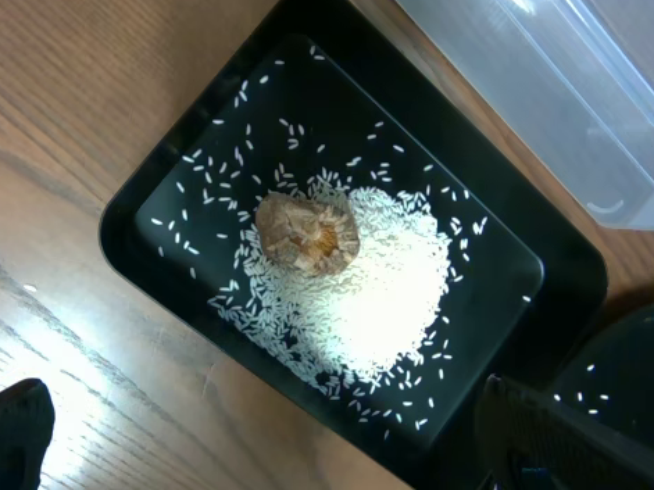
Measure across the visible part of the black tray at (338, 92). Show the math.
True span ≈ 28.6 cm
Edge pixels: (195, 106), (537, 385)
Span in pixels = √((537 − 195)² + (385 − 106)²) = 441 px
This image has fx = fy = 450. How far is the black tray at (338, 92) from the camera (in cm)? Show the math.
Depth = focal length × true span / span in pixels = 450 × 28.6 / 441 = 29.2 cm
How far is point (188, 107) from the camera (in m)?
0.266
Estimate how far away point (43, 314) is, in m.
0.253
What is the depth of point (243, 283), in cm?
27.3
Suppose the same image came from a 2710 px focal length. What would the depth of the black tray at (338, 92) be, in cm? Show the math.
Depth = focal length × true span / span in pixels = 2710 × 28.6 / 441 = 175.8 cm
